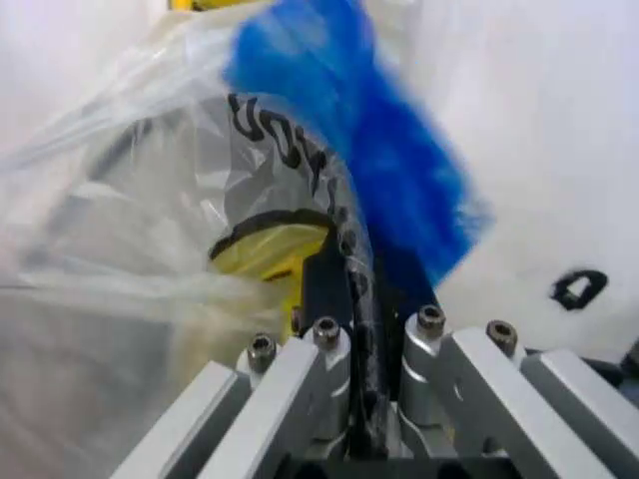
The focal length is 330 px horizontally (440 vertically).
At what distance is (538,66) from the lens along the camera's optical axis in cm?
31.3

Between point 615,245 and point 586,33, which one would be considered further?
point 615,245

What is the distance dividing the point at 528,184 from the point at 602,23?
0.416ft

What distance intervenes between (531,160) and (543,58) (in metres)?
0.082

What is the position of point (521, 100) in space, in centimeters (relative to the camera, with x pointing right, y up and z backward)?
(21.0, 11.0, -32.8)

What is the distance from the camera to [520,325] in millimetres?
470

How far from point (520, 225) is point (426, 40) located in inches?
8.27

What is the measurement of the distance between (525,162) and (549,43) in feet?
0.306

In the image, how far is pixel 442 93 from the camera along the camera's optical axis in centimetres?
33.5

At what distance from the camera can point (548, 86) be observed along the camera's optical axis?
1.048 ft

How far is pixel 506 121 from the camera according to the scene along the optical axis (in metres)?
0.340

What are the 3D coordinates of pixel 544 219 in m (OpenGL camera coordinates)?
(0.274, 0.022, -0.386)

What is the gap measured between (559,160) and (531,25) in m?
0.120

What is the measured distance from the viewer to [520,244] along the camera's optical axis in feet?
1.336

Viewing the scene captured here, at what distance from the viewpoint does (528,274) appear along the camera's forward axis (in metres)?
0.426

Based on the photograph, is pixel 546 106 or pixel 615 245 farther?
pixel 615 245

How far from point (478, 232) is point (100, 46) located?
47.6 cm

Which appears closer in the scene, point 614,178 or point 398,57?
point 398,57

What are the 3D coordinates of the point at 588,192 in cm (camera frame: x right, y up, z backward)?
(30.9, 4.4, -36.4)

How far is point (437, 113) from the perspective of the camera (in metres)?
0.345

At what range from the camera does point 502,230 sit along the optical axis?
0.400 meters
